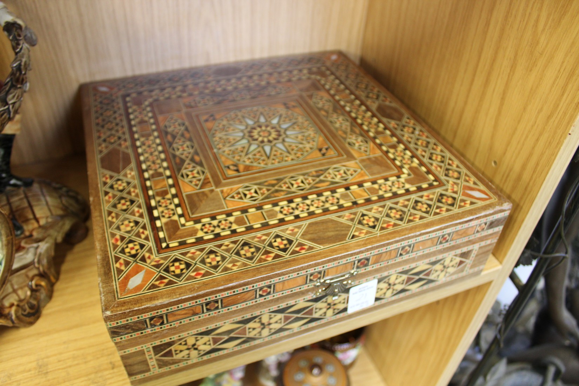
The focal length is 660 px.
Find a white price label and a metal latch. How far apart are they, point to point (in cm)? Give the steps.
White price label: at (362, 295), depth ~ 57.1 cm
Metal latch: at (334, 284), depth ~ 54.7 cm
Offset in the image plane ~ 2.8 cm
Depth offset = 57.1 - 54.7 = 2.4 cm
Straight-line distance = sqrt(offset in the image plane**2 + depth offset**2) = sqrt(2.8**2 + 2.4**2) = 3.7 cm
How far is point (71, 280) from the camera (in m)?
0.614
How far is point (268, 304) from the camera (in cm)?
53.0
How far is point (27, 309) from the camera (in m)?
0.563
